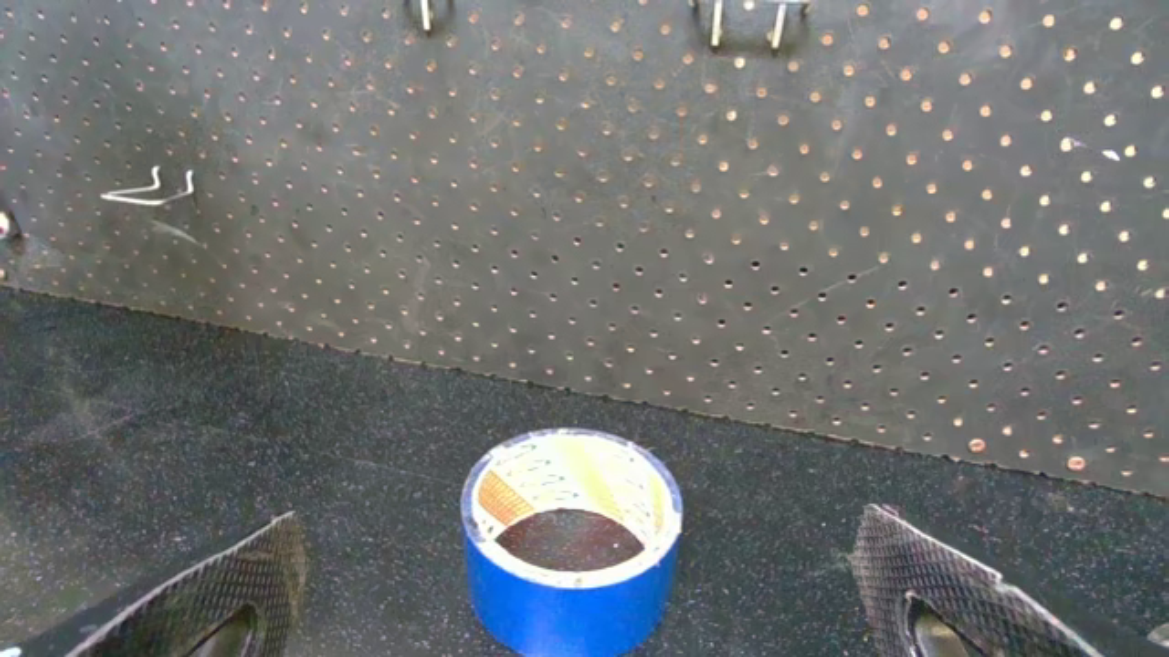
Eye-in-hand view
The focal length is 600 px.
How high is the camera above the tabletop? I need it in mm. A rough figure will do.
approximately 236 mm
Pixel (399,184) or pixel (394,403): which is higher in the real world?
pixel (399,184)
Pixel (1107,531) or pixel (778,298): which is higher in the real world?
pixel (778,298)
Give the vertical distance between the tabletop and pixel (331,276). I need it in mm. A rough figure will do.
approximately 56 mm
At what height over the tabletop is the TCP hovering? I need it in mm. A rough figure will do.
approximately 160 mm
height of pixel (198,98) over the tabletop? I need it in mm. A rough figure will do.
approximately 165 mm
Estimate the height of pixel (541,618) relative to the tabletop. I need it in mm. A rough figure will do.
approximately 29 mm
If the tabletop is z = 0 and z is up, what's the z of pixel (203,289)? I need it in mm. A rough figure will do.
approximately 29 mm
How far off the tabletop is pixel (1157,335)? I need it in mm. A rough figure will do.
approximately 96 mm
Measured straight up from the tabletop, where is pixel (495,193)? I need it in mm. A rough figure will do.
approximately 126 mm
